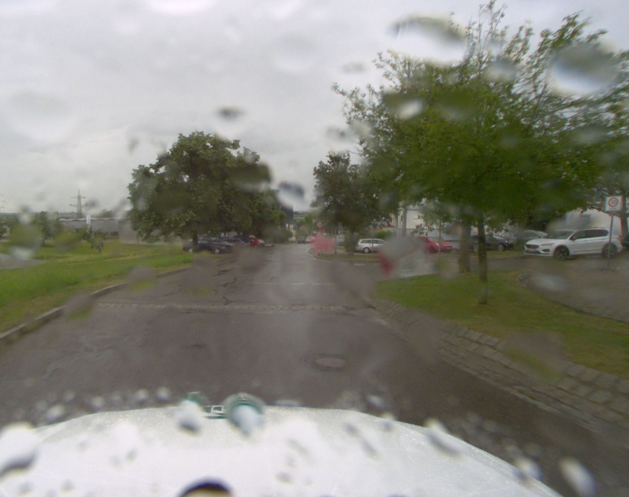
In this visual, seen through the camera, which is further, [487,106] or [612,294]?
[612,294]

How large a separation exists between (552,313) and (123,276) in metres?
12.3

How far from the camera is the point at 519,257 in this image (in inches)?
1121

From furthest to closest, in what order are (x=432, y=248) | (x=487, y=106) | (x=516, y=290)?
(x=432, y=248), (x=516, y=290), (x=487, y=106)

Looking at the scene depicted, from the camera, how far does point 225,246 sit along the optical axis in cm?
4166

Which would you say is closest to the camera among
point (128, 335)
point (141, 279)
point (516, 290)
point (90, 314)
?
point (128, 335)

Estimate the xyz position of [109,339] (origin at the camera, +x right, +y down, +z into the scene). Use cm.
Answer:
(-309, 136, 621)

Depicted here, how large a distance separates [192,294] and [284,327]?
472 cm

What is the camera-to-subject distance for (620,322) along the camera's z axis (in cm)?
771

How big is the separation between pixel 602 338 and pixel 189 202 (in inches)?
997

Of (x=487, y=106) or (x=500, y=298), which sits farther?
(x=500, y=298)

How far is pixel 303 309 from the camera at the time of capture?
10029mm

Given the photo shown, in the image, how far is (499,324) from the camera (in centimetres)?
752

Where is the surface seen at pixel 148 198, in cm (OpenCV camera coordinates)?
(-1144, -338, 2855)

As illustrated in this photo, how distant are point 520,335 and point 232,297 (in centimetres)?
663

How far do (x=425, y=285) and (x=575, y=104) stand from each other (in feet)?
20.6

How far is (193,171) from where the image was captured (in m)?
31.3

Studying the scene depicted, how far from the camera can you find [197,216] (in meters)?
28.0

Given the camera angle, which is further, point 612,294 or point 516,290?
point 612,294

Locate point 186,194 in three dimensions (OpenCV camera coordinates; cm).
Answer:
(-886, -363, 2899)

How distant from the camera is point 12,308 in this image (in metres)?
7.42

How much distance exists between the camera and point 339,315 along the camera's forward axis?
948 centimetres

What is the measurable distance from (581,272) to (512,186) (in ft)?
46.4
